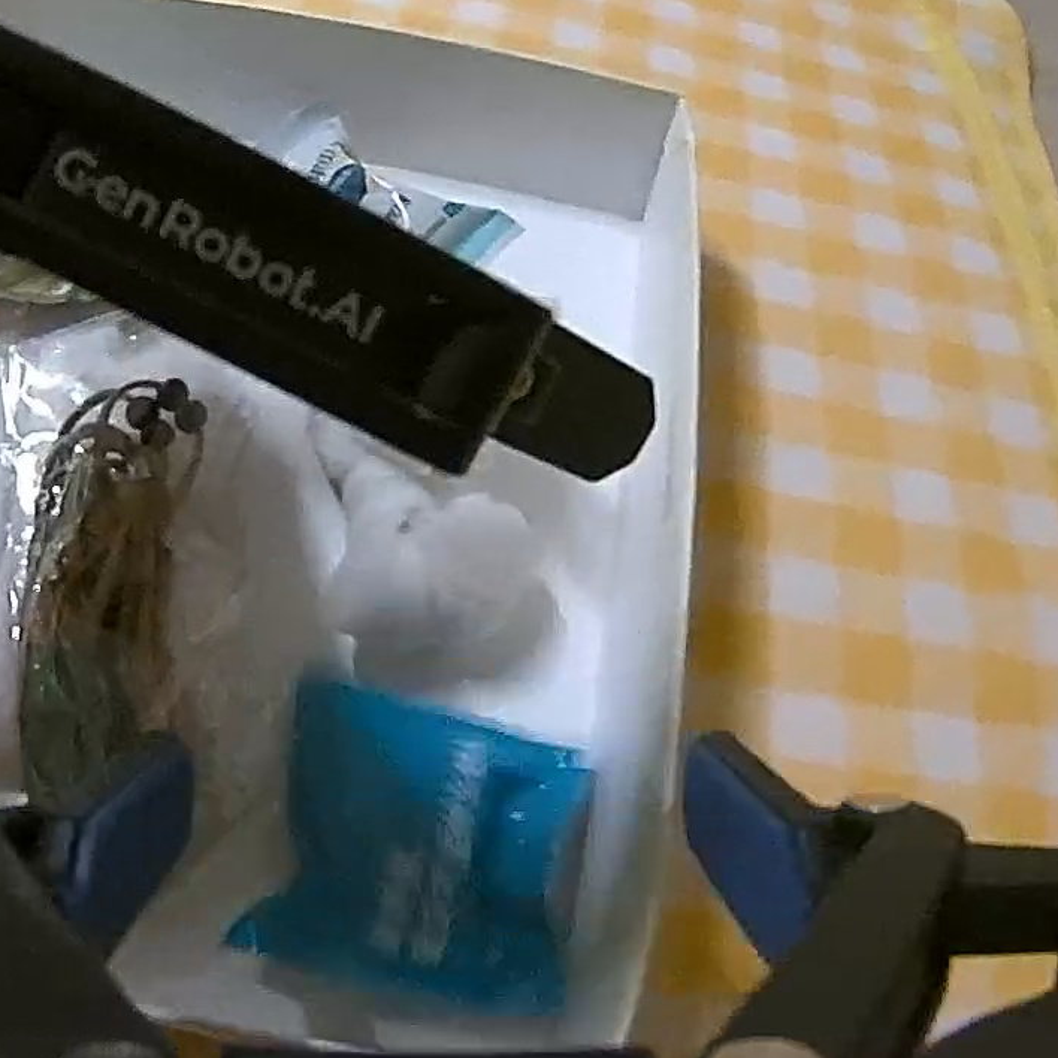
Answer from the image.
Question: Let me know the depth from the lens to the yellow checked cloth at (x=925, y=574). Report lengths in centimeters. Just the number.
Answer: 28.4

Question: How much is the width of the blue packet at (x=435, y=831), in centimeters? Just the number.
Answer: 6.0

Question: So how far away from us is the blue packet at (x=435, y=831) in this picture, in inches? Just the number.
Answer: 8.3

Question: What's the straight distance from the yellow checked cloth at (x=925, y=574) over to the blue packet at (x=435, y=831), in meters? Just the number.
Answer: 0.157

